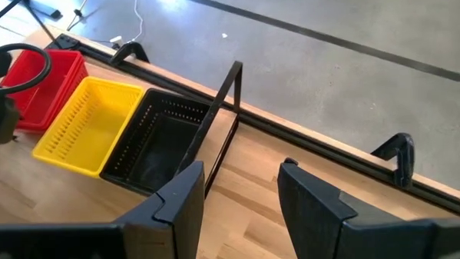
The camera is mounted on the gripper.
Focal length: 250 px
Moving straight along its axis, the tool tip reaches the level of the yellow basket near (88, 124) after fourteen inches.
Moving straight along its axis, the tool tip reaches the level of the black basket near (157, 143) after eleven inches.
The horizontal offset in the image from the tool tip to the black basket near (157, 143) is five inches left.
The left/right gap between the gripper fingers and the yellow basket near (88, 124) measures ten inches left.
